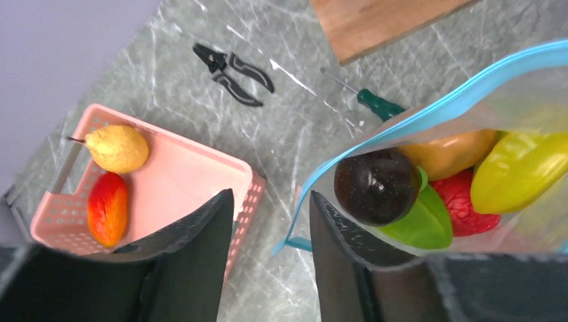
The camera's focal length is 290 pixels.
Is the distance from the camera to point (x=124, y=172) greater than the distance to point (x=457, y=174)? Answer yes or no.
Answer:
Yes.
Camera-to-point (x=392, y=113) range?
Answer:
14.1 inches.
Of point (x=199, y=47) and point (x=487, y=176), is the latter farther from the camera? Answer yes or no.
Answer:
No.
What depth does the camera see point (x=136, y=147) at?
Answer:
17.0 inches.
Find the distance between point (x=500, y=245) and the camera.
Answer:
12.1 inches.
